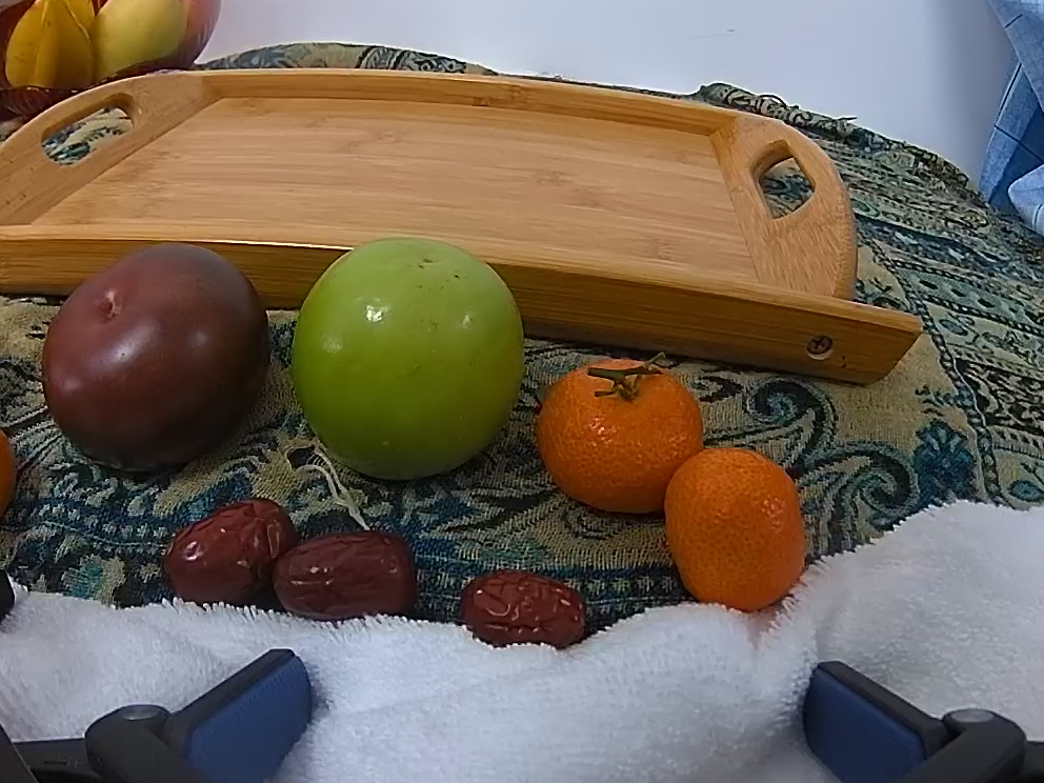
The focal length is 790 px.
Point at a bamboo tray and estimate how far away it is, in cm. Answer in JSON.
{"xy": [620, 214], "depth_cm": 30.0}
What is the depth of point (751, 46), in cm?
66.9
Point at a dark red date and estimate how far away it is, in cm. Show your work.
Position in the image: (503, 608)
Edges: (460, 606), (585, 610)
Apparent span = √((585 - 460)² + (610 - 606)²) = 125 px
True span ≈ 2.5 cm
Depth = focal length × true span / apparent span = 790 × 2.5 / 125 = 15.8 cm
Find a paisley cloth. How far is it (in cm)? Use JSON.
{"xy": [1024, 399], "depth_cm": 25.2}
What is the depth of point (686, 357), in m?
0.239
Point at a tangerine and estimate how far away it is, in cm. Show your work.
Position in the image: (615, 428)
Edges: (572, 497), (660, 368)
Apparent span = √((660 - 572)² + (497 - 368)²) = 156 px
True span ≈ 3.7 cm
Depth = focal length × true span / apparent span = 790 × 3.7 / 156 = 18.7 cm
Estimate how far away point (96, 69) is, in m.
0.459
